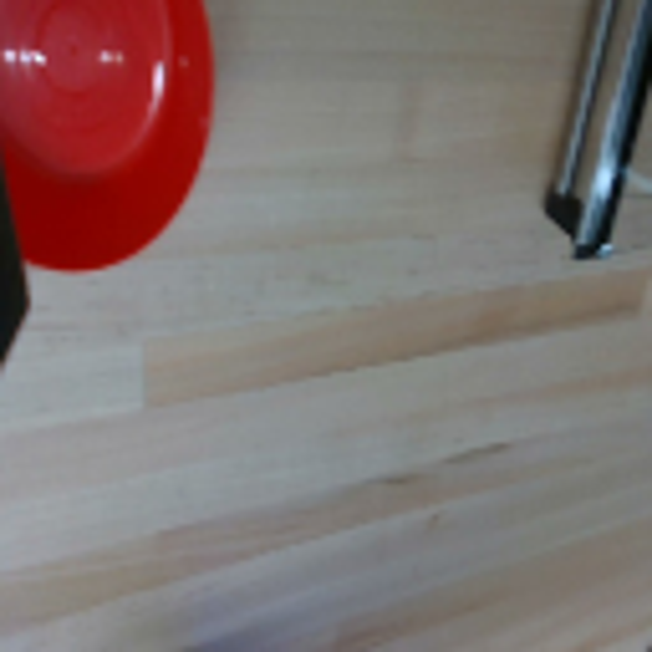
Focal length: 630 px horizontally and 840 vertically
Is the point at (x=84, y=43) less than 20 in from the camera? yes
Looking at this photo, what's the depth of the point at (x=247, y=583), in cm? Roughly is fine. 47 cm
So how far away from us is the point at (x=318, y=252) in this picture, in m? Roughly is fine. 0.39 m
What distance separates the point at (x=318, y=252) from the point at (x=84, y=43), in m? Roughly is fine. 0.16 m
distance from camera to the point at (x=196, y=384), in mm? 389 mm
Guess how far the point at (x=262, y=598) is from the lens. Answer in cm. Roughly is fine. 48 cm
